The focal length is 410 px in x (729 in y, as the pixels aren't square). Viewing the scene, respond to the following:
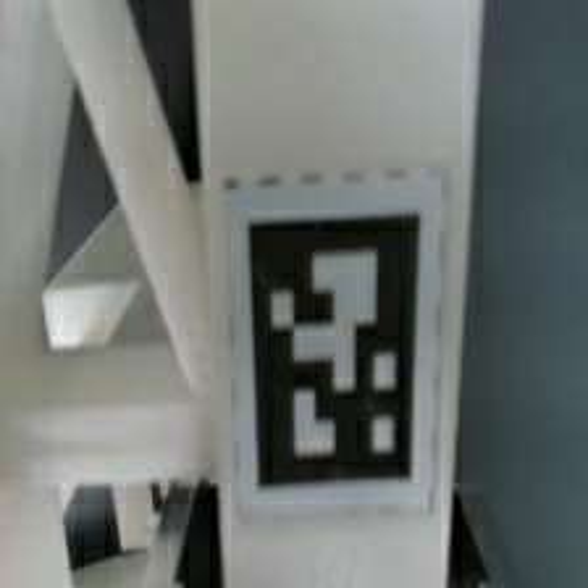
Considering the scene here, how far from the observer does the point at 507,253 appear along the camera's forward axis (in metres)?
0.20

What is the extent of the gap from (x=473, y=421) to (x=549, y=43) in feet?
0.35

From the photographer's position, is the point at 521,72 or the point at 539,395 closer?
the point at 521,72

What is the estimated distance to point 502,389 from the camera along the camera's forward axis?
0.21m

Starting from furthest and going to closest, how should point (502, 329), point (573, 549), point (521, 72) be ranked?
point (573, 549) → point (502, 329) → point (521, 72)

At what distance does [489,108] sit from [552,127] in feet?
0.10

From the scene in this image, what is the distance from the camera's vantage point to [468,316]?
20.6cm

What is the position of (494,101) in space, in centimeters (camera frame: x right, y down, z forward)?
(8.7, -4.7, 18.3)

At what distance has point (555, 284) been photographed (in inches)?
7.91

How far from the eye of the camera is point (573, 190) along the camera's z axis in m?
0.19

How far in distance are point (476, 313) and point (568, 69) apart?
0.07 m

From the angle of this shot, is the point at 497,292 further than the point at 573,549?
No

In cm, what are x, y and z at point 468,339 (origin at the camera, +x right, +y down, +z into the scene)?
(8.6, 1.4, 20.9)

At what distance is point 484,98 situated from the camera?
0.603ft

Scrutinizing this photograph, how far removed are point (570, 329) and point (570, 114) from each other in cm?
6.1

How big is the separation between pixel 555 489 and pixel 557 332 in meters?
0.06

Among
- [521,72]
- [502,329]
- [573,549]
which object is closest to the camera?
[521,72]

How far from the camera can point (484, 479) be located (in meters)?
0.23

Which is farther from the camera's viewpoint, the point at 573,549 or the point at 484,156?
the point at 573,549

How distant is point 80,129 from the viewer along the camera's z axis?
7.46 inches

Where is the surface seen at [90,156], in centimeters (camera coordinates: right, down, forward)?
(-9.6, -3.4, 19.2)

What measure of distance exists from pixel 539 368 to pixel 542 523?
0.185 ft

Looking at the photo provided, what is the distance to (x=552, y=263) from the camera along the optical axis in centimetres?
19.9
